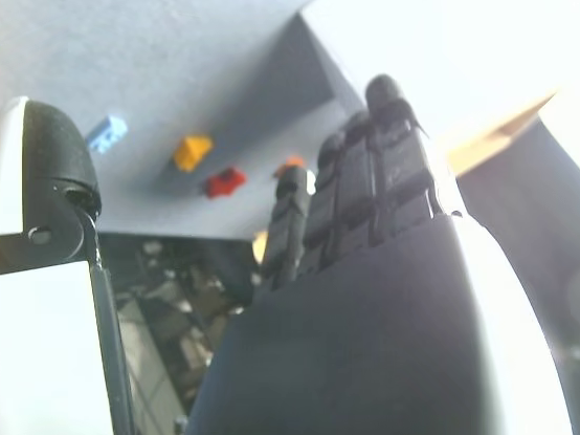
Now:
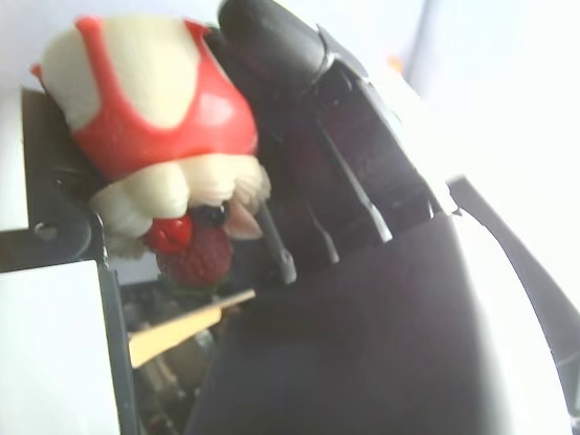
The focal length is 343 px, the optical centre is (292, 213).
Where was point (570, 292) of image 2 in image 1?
out of view
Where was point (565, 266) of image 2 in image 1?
out of view
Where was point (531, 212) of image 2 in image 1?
out of view
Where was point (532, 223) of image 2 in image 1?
out of view
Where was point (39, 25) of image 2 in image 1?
out of view
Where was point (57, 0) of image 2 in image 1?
out of view
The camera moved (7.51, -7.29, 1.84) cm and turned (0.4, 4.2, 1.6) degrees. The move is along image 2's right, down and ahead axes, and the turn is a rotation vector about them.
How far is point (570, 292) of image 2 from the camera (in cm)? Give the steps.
Match in image 1: out of view, so can't triangulate
Depth by eye: about 47.5 cm
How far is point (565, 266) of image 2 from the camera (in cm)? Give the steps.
Match in image 1: out of view, so can't triangulate
Depth by eye: about 47.1 cm
